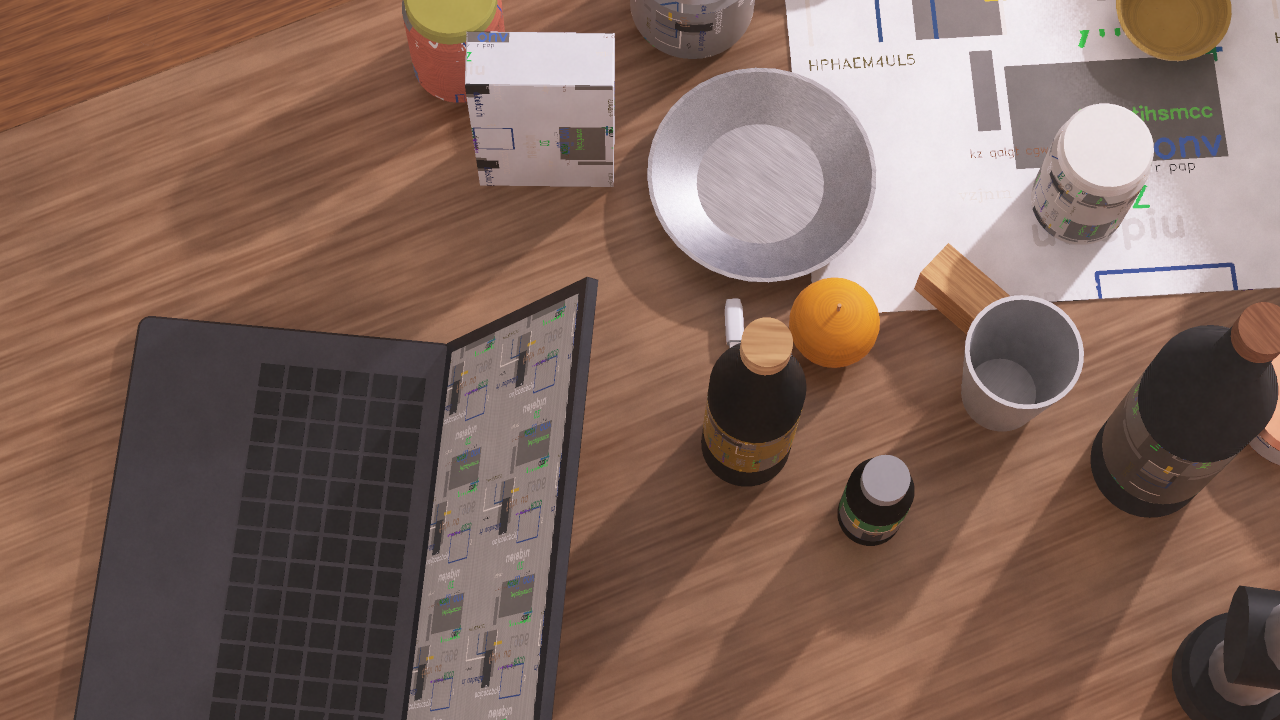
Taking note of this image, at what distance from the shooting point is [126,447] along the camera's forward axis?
1565 millimetres

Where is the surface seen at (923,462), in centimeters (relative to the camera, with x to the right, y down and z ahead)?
(19.0, 6.9, 158.0)

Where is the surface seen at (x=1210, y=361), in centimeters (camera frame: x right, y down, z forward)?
(32.7, 0.1, 135.0)

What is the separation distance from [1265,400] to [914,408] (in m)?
0.28

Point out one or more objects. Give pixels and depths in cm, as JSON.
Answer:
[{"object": "box", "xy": [541, 107], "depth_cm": 149.8}, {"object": "bottle", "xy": [1189, 414], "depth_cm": 138.0}]

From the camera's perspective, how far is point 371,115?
1.65m

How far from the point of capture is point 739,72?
1.63 metres

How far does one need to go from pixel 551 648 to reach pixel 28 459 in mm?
427

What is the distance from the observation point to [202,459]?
5.128 feet

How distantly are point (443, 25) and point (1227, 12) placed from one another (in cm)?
54.9

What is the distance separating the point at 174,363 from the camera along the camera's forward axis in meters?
1.58

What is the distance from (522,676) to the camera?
1379 mm

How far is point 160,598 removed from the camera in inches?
60.47

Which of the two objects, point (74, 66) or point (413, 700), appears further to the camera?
point (74, 66)

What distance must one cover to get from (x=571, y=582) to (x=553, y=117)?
0.30 m

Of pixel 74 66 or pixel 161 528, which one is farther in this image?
pixel 74 66

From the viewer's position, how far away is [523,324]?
1488 millimetres
